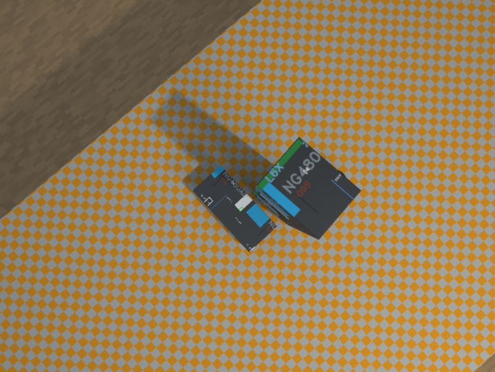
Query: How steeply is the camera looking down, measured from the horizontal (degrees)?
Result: Around 87 deg.
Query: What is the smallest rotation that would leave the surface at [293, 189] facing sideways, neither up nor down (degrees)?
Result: Around 90 deg.
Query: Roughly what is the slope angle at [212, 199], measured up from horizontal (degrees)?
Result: Around 0 deg.
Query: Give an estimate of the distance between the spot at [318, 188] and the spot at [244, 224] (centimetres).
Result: Around 23.1 centimeters.
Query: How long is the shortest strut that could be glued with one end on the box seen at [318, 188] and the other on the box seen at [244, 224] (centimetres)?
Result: Around 0.7 centimeters.
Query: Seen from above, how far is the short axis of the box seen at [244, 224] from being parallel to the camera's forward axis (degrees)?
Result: Around 47 deg.
